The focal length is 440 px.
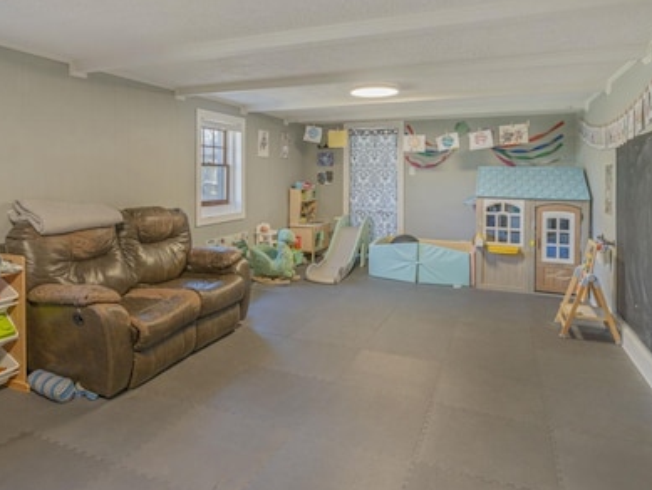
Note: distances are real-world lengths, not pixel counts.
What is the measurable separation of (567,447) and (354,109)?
4.71 meters

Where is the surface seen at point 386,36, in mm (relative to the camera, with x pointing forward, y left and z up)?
(2685, -372, 1317)

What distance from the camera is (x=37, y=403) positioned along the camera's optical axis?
9.02 ft

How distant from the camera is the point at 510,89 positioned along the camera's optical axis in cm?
468

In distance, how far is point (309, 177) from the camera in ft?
25.8

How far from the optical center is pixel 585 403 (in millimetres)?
2993

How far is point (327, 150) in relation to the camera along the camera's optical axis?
7.67m

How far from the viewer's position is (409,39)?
2985 millimetres

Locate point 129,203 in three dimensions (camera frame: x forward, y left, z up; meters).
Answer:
(4.35, 2.00, 0.43)

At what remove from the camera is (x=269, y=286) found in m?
5.79

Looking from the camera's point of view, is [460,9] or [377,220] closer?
[460,9]

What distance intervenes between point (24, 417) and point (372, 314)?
3110 mm

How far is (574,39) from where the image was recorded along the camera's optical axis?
3040 millimetres

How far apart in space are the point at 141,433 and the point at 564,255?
5.18 meters

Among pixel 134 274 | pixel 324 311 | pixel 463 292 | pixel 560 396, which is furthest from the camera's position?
pixel 463 292

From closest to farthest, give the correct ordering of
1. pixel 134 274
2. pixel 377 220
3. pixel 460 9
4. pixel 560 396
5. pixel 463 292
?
pixel 460 9, pixel 560 396, pixel 134 274, pixel 463 292, pixel 377 220

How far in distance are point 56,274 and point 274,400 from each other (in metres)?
1.84

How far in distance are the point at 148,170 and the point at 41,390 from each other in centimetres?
242

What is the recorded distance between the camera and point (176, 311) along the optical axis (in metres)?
3.17

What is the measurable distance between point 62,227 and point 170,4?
189cm

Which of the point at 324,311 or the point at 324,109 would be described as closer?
the point at 324,311

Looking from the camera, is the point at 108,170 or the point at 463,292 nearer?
the point at 108,170

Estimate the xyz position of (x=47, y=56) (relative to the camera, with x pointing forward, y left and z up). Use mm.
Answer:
(3327, 2262, 1534)
